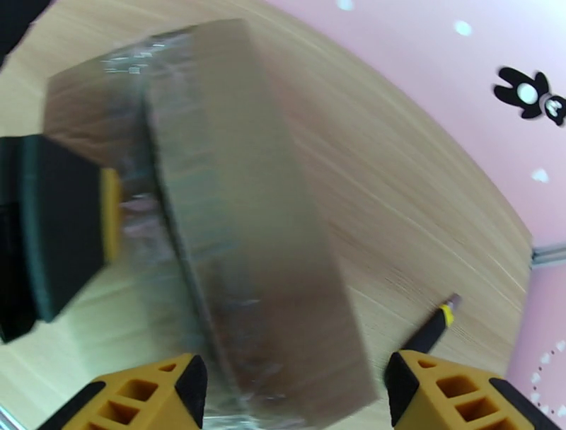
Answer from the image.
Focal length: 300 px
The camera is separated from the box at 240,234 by 12.7 cm.
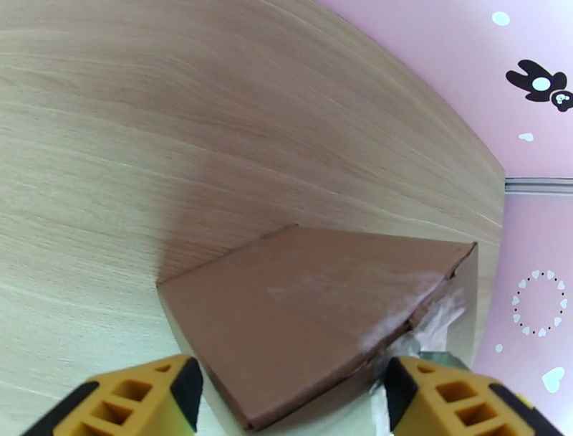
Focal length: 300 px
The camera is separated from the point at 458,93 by 37.8 cm.
